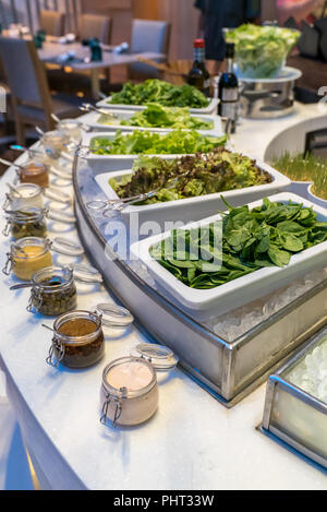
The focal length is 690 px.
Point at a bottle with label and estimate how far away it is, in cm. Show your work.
Position in the image: (229, 90)
Endpoints: (229, 43), (232, 131)
Span in pixels = sqrt((232 - 229)**2 + (131 - 43)**2) = 88 px
Physical span ~ 23.8 cm
Distance from the camera = focal length * physical span / span in pixels = 690 * 23.8 / 88 = 186.6 cm
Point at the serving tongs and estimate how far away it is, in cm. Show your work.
Position in the image: (129, 201)
Endpoints: (89, 209), (188, 173)
Span in pixels = sqrt((188 - 89)**2 + (209 - 173)**2) = 105 px
Physical span ~ 18.6 cm
Distance from the camera = focal length * physical span / span in pixels = 690 * 18.6 / 105 = 122.2 cm
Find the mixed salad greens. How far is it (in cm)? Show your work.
Position in the image: (190, 176)
Endpoints: (109, 182), (268, 174)
Span in pixels = sqrt((268 - 109)**2 + (182 - 174)**2) = 159 px
Physical span ~ 30.1 cm
Distance from the camera = focal length * physical span / span in pixels = 690 * 30.1 / 159 = 130.6 cm
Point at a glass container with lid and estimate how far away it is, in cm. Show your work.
Position in the image: (134, 385)
Endpoints: (106, 424), (160, 346)
Span in pixels = sqrt((160 - 106)**2 + (424 - 346)**2) = 95 px
Physical span ~ 13.9 cm
Distance from the camera = focal length * physical span / span in pixels = 690 * 13.9 / 95 = 101.0 cm
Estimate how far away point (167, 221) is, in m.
1.241
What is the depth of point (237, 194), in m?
1.266
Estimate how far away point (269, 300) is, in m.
1.076
